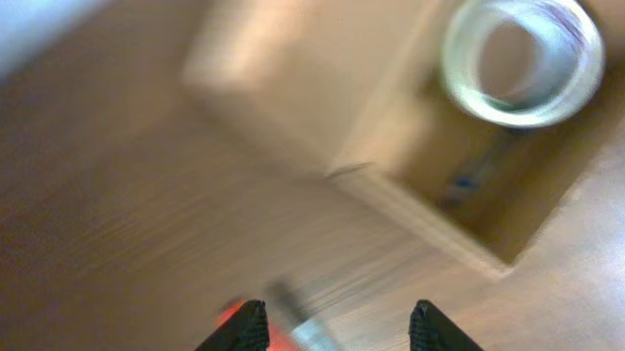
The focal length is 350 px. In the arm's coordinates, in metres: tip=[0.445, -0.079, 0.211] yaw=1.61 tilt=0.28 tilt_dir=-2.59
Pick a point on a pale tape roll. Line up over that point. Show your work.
Pale tape roll: pixel (554, 20)
Going straight down, the gripper lands at: (377, 180)
Gap right in the picture ≈ 0.128 m
Gap up in the picture ≈ 0.125 m
Picture right, in the arm's axes = (cos(yaw), sin(yaw)) = (cos(1.61), sin(1.61)) = (-0.039, 0.999)
Picture up, in the arm's axes = (-sin(yaw), cos(yaw)) = (-0.999, -0.039)
Move = gap right × picture right + gap up × picture up = 0.128 × (-0.039, 0.999) + 0.125 × (-0.999, -0.039) = (-0.130, 0.123) m
Goal = tip + move = (0.445, -0.079) + (-0.130, 0.123) = (0.315, 0.044) m
Distance to move = √((-0.130)² + 0.123²) = 0.179 m
Lined up before the move (within 0.02 m)? 0.179 ≥ 0.02, so no
